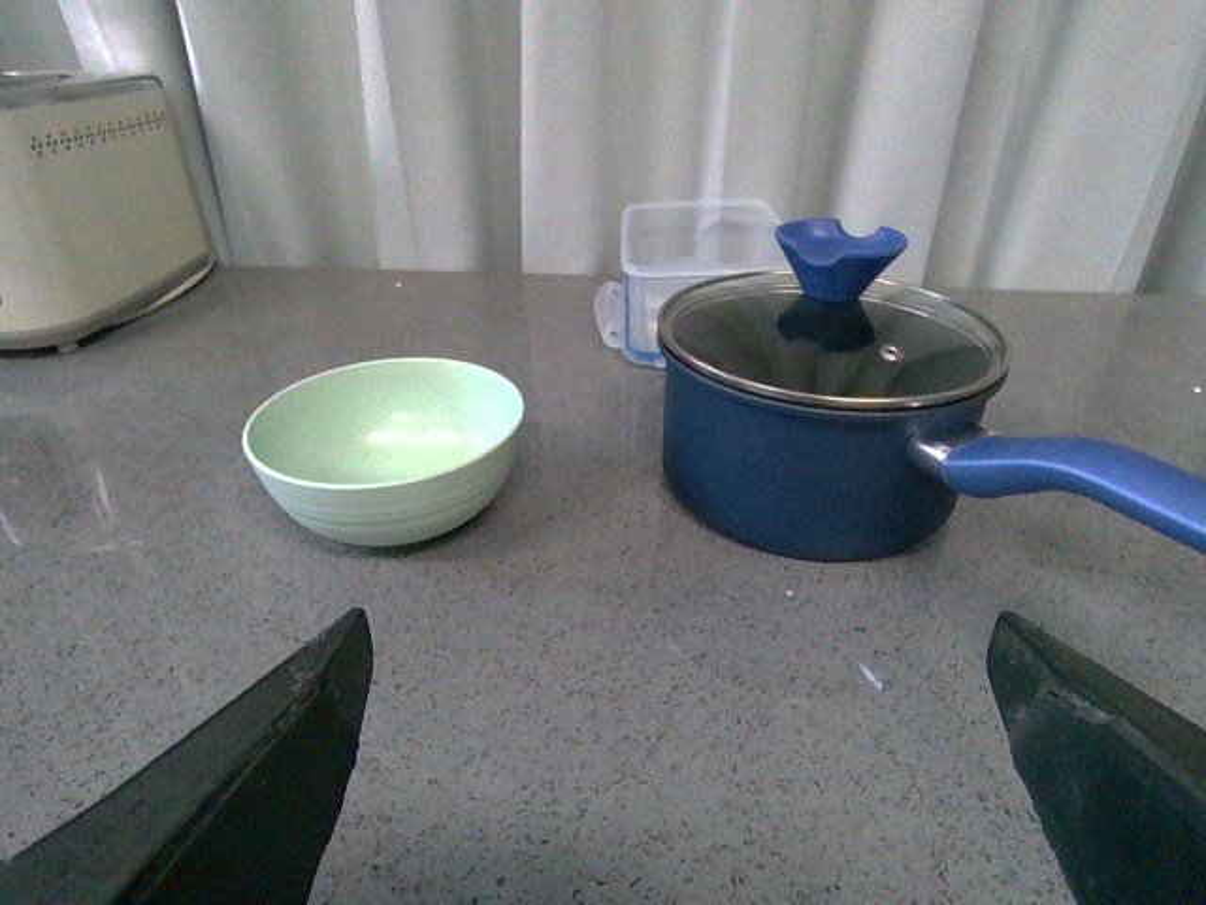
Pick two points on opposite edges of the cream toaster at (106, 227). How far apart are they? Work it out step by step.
Real size ≈ 19.8 cm
Edges: (106, 78), (106, 325)
Apparent size = 325 − 78 = 247 px
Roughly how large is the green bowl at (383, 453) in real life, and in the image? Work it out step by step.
Real size ≈ 12.2 cm
Edges: (245, 452), (515, 452)
Apparent size = 515 − 245 = 270 px
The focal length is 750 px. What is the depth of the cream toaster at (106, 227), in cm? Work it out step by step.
Distance = focal length × real size / apparent size = 750 × 19.8 / 247 = 60.1 cm
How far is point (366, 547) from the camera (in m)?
0.367
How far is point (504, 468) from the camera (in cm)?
36.2
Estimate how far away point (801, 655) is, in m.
0.305
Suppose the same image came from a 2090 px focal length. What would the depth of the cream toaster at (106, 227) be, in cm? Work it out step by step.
Distance = focal length × real size / apparent size = 2090 × 19.8 / 247 = 167.5 cm
